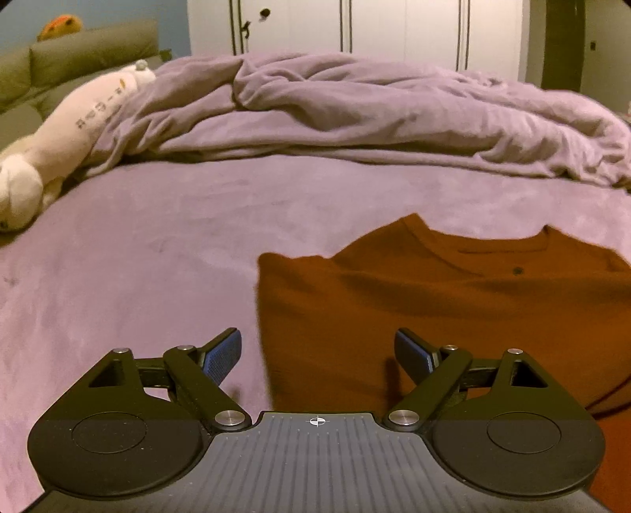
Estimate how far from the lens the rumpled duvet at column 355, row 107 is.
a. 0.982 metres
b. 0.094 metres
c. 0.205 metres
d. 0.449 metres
d

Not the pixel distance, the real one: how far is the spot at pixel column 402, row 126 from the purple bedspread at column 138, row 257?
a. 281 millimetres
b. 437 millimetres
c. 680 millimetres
b

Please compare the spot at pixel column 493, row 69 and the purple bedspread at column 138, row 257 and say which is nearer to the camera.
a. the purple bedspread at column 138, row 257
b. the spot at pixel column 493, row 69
a

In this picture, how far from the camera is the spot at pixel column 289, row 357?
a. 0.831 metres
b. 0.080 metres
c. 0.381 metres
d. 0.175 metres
d

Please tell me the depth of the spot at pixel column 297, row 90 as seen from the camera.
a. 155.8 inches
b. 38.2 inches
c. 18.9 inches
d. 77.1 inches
c

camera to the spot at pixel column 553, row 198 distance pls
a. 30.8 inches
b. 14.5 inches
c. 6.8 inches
b

